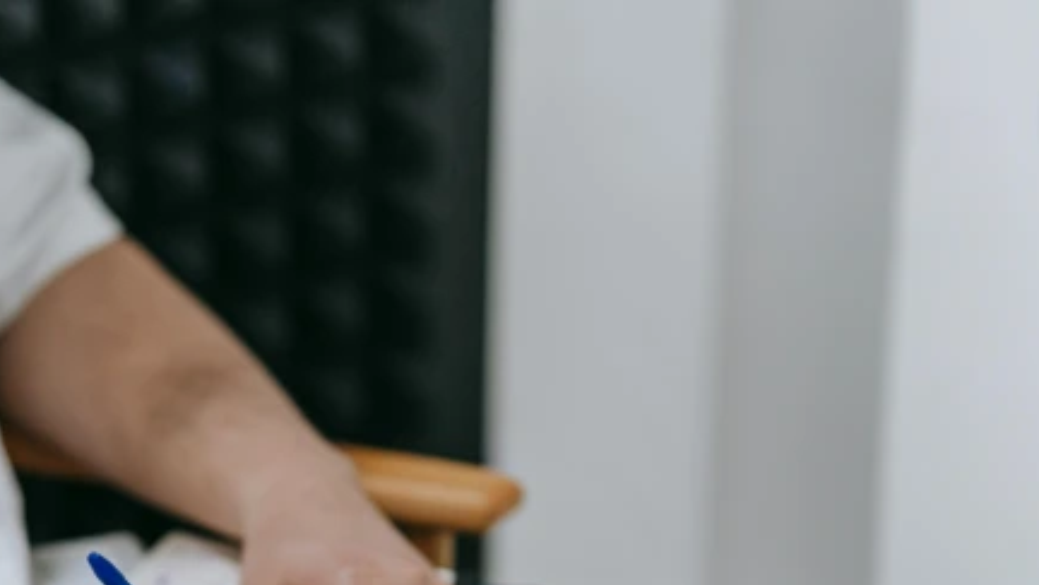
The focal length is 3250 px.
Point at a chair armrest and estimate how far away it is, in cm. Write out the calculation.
Pixel: (378, 477)
Edges: (3, 444), (518, 497)
Size in the image = √((518 - 3)² + (497 - 444)²) = 518 px
True size ≈ 24.7 cm
Distance from the camera = focal length · true size / size in the image = 3250 · 24.7 / 518 = 155.0 cm
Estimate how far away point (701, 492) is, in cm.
199.5
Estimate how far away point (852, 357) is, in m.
1.882
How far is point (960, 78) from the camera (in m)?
1.770
